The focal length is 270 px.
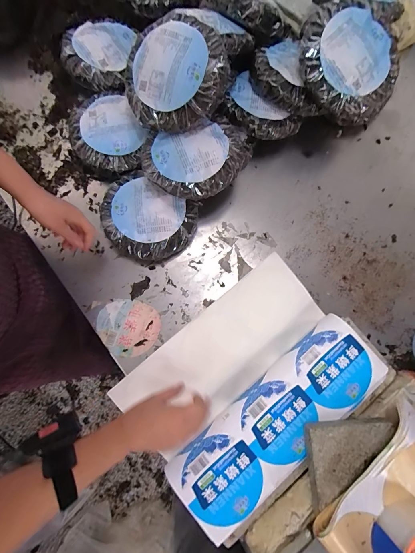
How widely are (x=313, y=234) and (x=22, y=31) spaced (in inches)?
33.89

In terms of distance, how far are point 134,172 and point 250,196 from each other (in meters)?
0.268

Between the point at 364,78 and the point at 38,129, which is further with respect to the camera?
the point at 38,129

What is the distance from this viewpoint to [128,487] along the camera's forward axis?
110.8 centimetres

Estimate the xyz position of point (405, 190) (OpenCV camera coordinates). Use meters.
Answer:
(0.474, -0.205, 0.652)

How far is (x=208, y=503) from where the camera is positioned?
462 millimetres

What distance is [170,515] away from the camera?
1.061 m

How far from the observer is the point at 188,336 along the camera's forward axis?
22.38 inches

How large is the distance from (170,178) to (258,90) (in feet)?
0.913

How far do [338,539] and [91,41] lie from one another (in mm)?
1060

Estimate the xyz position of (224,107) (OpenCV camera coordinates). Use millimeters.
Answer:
(37, -366, 592)

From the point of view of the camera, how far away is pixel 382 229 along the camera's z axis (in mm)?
628

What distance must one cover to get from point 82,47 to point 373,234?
0.786 meters

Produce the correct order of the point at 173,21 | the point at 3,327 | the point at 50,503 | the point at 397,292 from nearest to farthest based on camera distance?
1. the point at 50,503
2. the point at 3,327
3. the point at 173,21
4. the point at 397,292

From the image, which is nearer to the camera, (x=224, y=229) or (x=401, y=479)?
(x=401, y=479)

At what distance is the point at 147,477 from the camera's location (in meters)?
1.121

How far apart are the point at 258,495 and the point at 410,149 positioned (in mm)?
837

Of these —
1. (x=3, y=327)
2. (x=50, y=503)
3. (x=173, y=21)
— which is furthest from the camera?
(x=173, y=21)

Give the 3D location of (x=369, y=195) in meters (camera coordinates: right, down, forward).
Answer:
(0.385, -0.193, 0.647)

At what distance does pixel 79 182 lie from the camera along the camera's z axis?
62.4 cm

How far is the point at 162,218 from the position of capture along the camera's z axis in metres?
0.570

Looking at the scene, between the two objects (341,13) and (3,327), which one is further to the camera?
(341,13)

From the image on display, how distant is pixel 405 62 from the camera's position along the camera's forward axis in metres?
0.757
